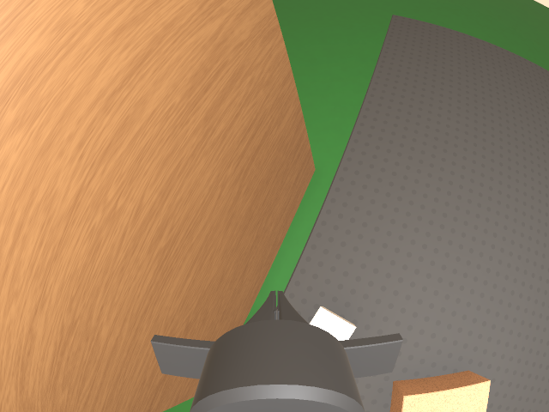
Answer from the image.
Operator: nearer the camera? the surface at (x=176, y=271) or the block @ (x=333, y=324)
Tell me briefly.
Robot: The block @ (x=333, y=324) is in front.
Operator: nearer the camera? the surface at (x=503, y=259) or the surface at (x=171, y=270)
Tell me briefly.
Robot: The surface at (x=503, y=259) is in front.
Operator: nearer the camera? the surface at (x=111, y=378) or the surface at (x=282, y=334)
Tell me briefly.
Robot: The surface at (x=282, y=334) is in front.
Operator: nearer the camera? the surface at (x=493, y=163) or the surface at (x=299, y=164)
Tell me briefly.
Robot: The surface at (x=493, y=163) is in front.
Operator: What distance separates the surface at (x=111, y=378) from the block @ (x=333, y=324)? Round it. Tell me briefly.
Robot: It comes to 56 centimeters.
